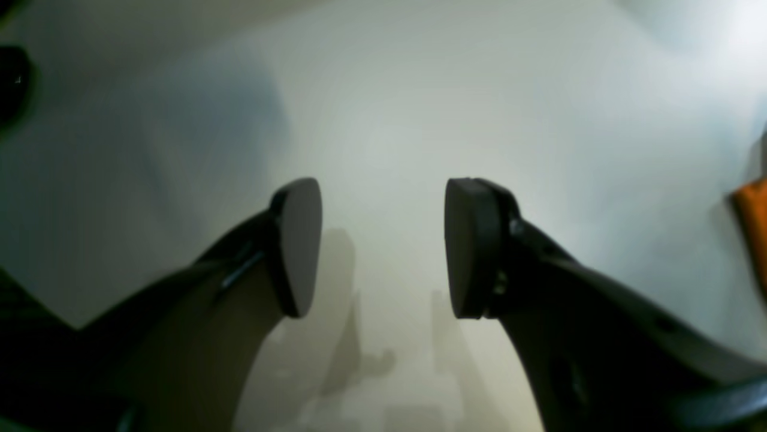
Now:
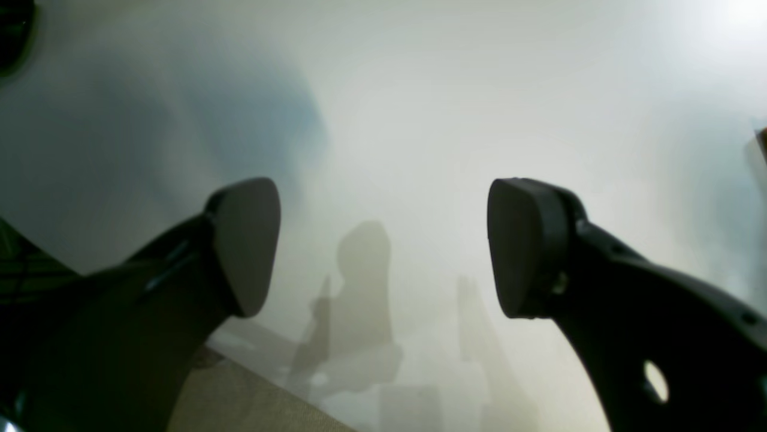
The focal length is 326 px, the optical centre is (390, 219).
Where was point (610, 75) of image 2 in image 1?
[571, 140]
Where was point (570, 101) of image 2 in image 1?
[534, 164]
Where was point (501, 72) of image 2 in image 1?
[469, 136]
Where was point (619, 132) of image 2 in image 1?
[581, 194]
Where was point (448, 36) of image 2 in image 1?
[420, 102]
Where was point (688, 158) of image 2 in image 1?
[647, 219]
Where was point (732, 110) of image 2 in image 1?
[688, 173]
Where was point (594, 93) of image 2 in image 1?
[557, 157]
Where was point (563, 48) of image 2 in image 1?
[527, 114]
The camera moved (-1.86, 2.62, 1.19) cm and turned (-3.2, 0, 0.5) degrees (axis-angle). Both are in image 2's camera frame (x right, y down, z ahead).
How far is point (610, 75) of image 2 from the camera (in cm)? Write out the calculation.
Match in image 1: (571, 140)
Lens distortion: small
With the camera's turn undone = (571, 140) rotated by (3.2, 0, -0.5) degrees = (573, 119)
Disparity in y = 119 - 75 = 44 px
Pixels from centre = 119 - 219 = -100 px
Depth = (focal length * move down - pixels from centre * move ahead) / disparity = (326 * 2.62 - (-100) * 1.19) / 44 = (854.12 - (-119)) / 44 = 973.12 / 44 = 22.1 cm
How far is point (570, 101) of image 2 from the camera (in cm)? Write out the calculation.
Match in image 1: (534, 164)
Lens distortion: small
With the camera's turn undone = (534, 164) rotated by (3.2, 0, -0.5) degrees = (535, 144)
Disparity in y = 144 - 101 = 43 px
Pixels from centre = 144 - 219 = -75 px
Depth = (focal length * move down - pixels from centre * move ahead) / disparity = (326 * 2.62 - (-75) * 1.19) / 43 = (854.12 - (-89.25)) / 43 = 943.37 / 43 = 21.9 cm
